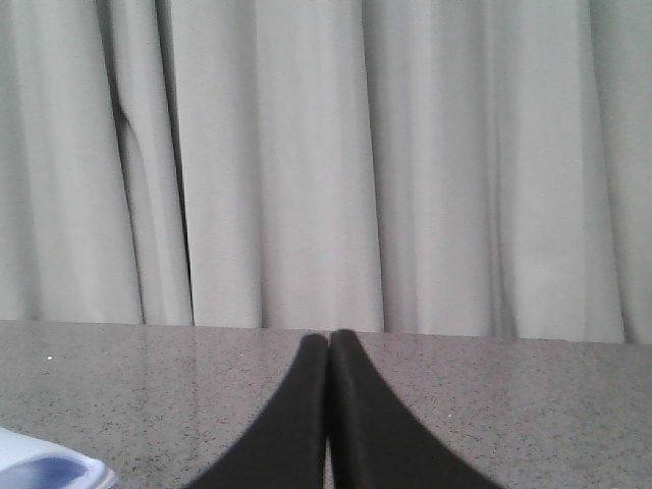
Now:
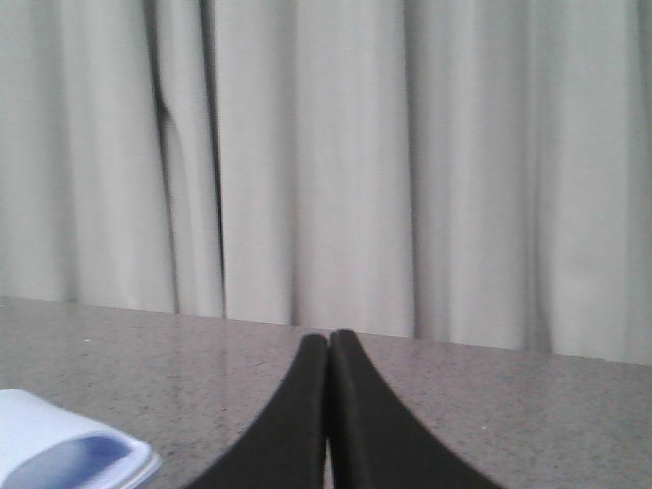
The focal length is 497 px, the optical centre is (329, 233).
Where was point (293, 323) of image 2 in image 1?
[263, 326]
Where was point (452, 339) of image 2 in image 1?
[420, 331]
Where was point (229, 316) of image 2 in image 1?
[197, 323]
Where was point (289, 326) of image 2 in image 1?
[259, 329]
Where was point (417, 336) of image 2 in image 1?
[386, 330]
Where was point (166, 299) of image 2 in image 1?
[131, 310]
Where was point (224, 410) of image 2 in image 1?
[191, 419]
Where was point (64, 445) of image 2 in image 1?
[16, 469]
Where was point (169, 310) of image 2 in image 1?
[136, 321]
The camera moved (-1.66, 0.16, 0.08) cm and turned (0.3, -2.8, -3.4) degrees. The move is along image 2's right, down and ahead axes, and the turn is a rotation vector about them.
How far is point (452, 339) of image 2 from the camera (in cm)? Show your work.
Match in image 1: (420, 331)
Lens distortion: small
Without the rotation = (420, 331) rotated by (-0.3, 2.8, 3.4) degrees = (439, 341)
Parallax in x = 439 − 452 = -13 px
Pixels from centre = 439 − 329 = 110 px
Depth = (focal length × move right − pixels from centre × move ahead) / parallax = (497 × (-1.66) − 110 × 0.08) / (-13) = (-825.02 − 8.8) / (-13) = -833.82 / (-13) = 64.1 cm
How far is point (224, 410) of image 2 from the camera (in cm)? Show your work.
Match in image 1: (191, 419)
Lens distortion: small
Without the rotation = (191, 419) rotated by (-0.3, 2.8, 3.4) degrees = (206, 412)
Parallax in x = 206 − 224 = -18 px
Pixels from centre = 206 − 329 = -123 px
Depth = (focal length × move right − pixels from centre × move ahead) / parallax = (497 × (-1.66) − (-123) × 0.08) / (-18) = (-825.02 − (-9.84)) / (-18) = -815.18 / (-18) = 45.3 cm
